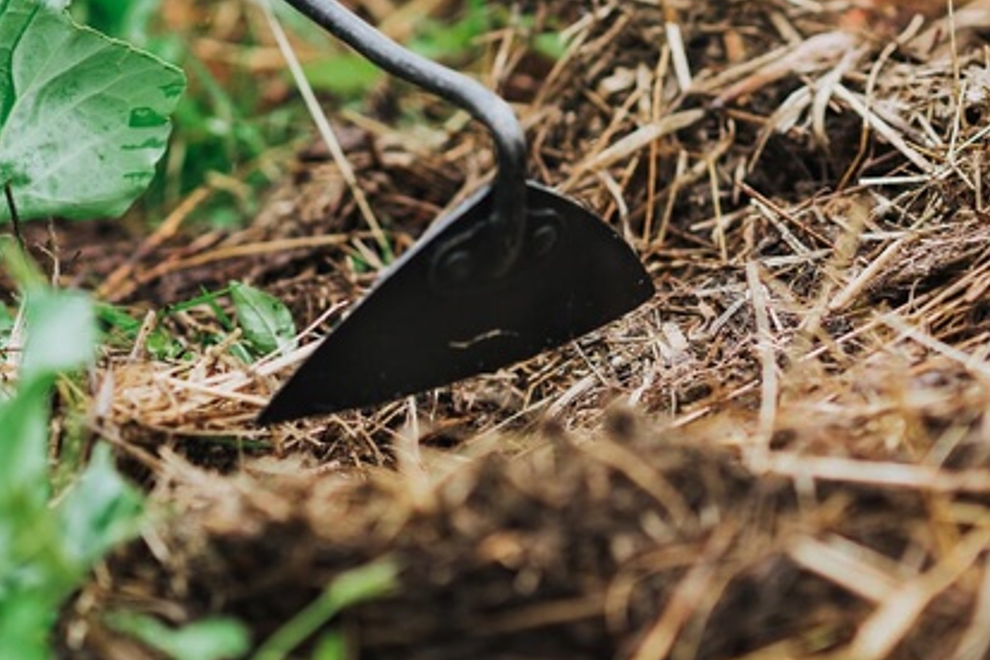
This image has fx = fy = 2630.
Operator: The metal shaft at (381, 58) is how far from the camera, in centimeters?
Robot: around 94.3 cm
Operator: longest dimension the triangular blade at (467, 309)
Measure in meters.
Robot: around 0.146 m
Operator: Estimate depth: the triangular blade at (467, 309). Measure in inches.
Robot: around 37.0 in
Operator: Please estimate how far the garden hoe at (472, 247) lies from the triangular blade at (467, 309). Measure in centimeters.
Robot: around 2.5 cm
